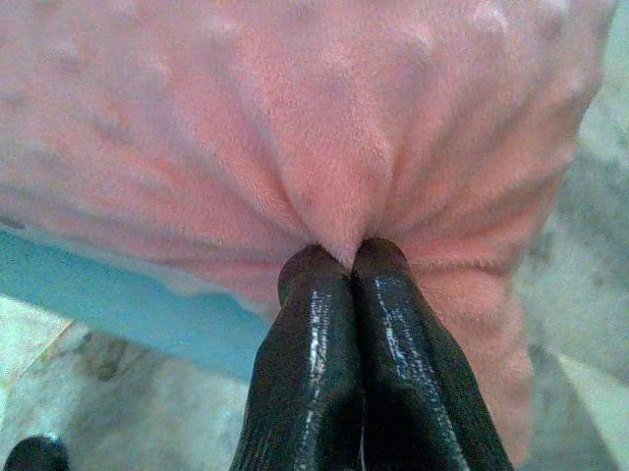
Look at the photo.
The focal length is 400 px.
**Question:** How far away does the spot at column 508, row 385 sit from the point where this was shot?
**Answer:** 11.1 centimeters

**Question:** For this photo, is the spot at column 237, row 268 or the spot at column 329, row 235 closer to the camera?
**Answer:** the spot at column 329, row 235

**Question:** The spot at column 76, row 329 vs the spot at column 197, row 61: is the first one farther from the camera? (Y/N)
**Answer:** Y

